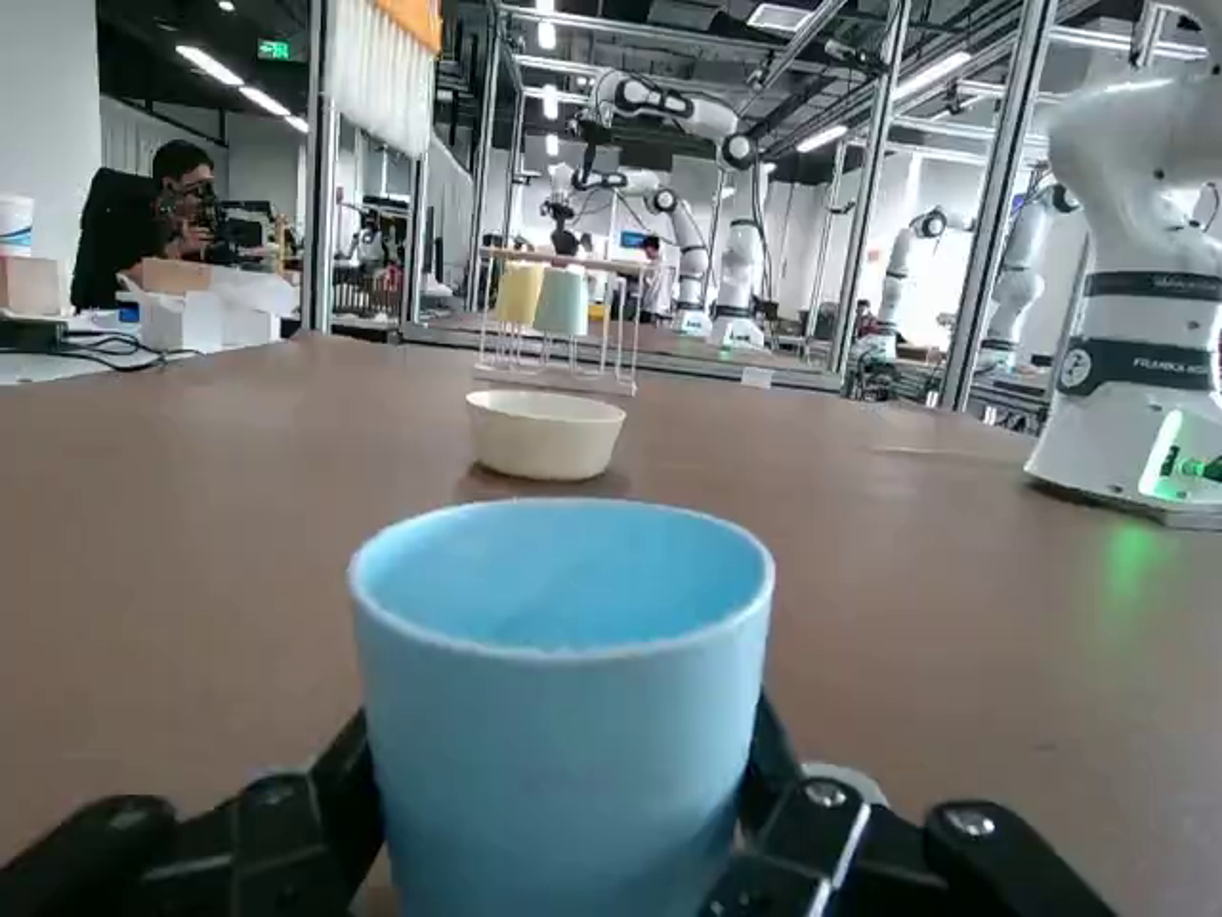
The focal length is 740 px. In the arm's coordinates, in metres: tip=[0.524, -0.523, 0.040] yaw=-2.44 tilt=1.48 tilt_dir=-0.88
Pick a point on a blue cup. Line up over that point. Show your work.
Blue cup: at (556, 747)
Spot straight below the gripper: (575, 709)
Gap right in the image ≈ -0.001 m
Gap up in the image ≈ -0.054 m
Image right, in the arm's axes = (cos(yaw), sin(yaw)) = (cos(-2.44), sin(-2.44)) = (-0.764, -0.645)
Image up, in the arm's axes = (-sin(yaw), cos(yaw)) = (0.645, -0.764)
Move = gap right · image right + gap up · image up = -0.001 · (-0.764, -0.645) + (-0.054) · (0.645, -0.764) = (-0.034, 0.042) m
Goal = tip + move = (0.524, -0.523) + (-0.034, 0.042) = (0.490, -0.481) m
Distance to move = √((-0.034)² + 0.042²) = 0.054 m
Lined up before the move (within 0.02 m)? 0.054 ≥ 0.02, so no
